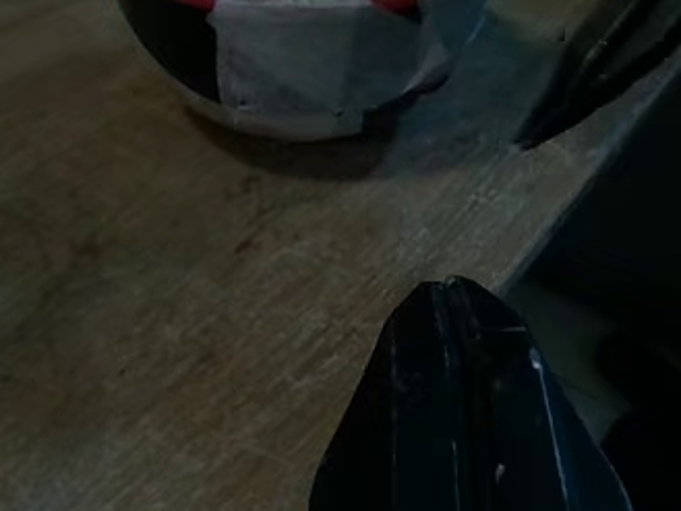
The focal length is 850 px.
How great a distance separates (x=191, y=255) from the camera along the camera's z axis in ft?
0.758

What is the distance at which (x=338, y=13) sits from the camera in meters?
0.214

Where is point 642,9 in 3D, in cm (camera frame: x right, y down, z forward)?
(7.3, -6.0, 19.9)

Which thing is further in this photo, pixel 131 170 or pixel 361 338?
pixel 131 170

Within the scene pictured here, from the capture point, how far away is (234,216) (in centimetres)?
24.3

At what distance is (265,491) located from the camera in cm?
18.1

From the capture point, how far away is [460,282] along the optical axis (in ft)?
0.362

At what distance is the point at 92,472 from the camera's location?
7.21 inches

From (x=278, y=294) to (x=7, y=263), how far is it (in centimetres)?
7.3

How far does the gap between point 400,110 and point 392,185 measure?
0.075ft

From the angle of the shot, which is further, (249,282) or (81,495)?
(249,282)

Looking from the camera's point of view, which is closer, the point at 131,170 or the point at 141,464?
the point at 141,464

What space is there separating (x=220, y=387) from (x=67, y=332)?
4.2 cm

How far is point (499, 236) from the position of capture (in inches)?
9.37

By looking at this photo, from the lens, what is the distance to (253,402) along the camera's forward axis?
0.646ft

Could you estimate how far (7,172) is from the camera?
25.5 centimetres

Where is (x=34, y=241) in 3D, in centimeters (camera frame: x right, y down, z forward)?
(-8.3, -0.4, 23.4)

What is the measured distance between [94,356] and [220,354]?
0.030m

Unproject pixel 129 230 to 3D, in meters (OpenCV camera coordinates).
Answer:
(-0.058, -0.007, 0.238)

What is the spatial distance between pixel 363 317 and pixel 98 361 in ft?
0.212
